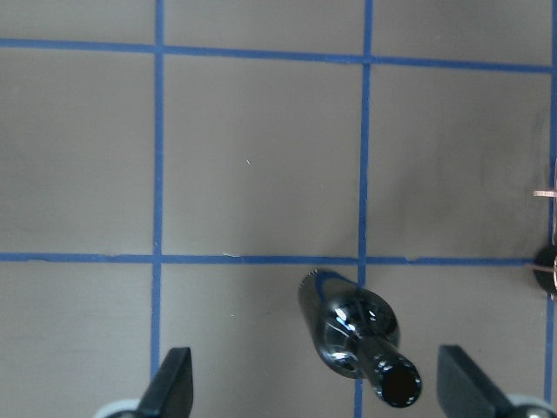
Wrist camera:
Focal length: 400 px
Pixel 392,273 is how far from the camera? Report lengths in meters.
Answer:
0.488m
Pixel 34,157 is how far from the camera? Report lengths in meters.
Answer:
0.454m
Pixel 145,86 is how far from the camera? Report lengths in meters.
Answer:
0.463m
Pixel 485,363 is how far from the camera? Report lengths in meters.
Answer:
0.498m
Pixel 3,376 is how far from the camera? Report lengths in meters.
Answer:
0.452m
